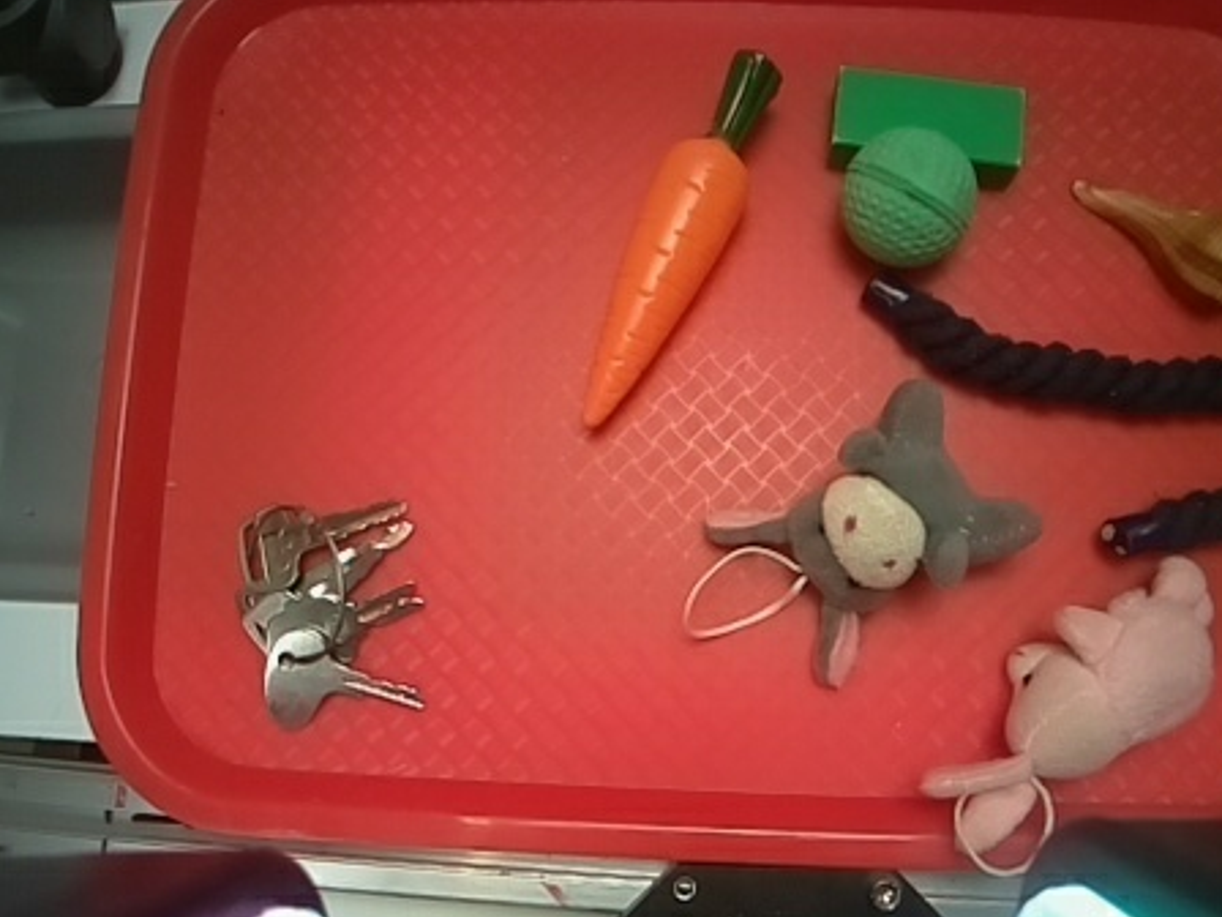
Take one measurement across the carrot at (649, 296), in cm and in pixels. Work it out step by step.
Physical size ≈ 14.0 cm
Opposite edges: (585, 425), (768, 59)
Size in the image = √((768 − 585)² + (425 − 59)²) = 409 px
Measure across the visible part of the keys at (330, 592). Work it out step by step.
Physical size ≈ 6.1 cm
Opposite edges: (328, 515), (333, 698)
Size in the image = √((333 − 328)² + (698 − 515)²) = 183 px
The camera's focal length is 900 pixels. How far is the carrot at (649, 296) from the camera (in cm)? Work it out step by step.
Distance = focal length × physical size / size in the image = 900 × 14.0 / 409 = 30.8 cm
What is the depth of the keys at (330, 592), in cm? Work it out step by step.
Distance = focal length × physical size / size in the image = 900 × 6.1 / 183 = 30.0 cm
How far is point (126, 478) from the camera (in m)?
0.297
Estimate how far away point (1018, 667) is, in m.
0.282
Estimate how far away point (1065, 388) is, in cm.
29.1
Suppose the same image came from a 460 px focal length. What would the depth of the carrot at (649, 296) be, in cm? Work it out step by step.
Distance = focal length × physical size / size in the image = 460 × 14.0 / 409 = 15.7 cm
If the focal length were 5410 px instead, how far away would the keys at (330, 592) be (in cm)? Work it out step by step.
Distance = focal length × physical size / size in the image = 5410 × 6.1 / 183 = 180.3 cm
